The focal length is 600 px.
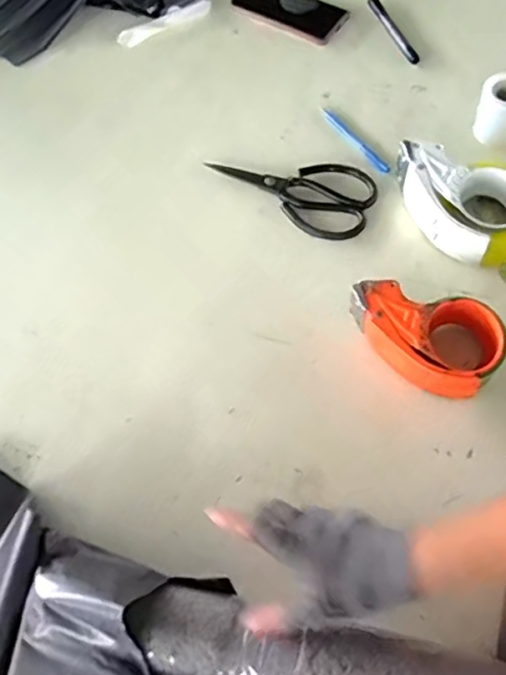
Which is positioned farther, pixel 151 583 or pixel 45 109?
pixel 45 109

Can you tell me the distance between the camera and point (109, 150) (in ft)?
2.534

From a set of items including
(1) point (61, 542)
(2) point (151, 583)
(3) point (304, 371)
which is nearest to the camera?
(2) point (151, 583)

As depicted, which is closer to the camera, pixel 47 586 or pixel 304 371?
pixel 47 586

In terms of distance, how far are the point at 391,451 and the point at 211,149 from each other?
0.431 meters

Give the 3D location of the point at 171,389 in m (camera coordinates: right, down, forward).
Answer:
(-0.080, 0.053, 0.631)

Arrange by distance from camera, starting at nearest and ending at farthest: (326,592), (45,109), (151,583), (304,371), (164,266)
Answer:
(326,592) → (151,583) → (304,371) → (164,266) → (45,109)

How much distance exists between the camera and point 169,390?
631mm

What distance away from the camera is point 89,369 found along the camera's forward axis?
25.71 inches

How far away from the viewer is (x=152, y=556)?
56.0 centimetres

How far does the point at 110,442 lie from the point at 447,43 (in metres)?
0.668

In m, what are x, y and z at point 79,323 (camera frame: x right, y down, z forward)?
(-0.183, -0.015, 0.678)

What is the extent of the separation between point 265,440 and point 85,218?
1.159ft

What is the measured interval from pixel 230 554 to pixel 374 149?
494mm

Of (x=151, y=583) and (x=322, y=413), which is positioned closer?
(x=151, y=583)

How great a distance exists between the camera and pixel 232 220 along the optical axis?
707 millimetres

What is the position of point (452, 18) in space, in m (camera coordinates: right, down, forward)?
(0.281, -0.447, 0.793)

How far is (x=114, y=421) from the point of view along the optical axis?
0.623 m

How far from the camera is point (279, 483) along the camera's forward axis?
0.577 m

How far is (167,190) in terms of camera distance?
0.737 metres

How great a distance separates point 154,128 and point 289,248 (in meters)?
0.250

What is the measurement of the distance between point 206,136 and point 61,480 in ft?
1.435

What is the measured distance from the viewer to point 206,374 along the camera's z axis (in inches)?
24.88
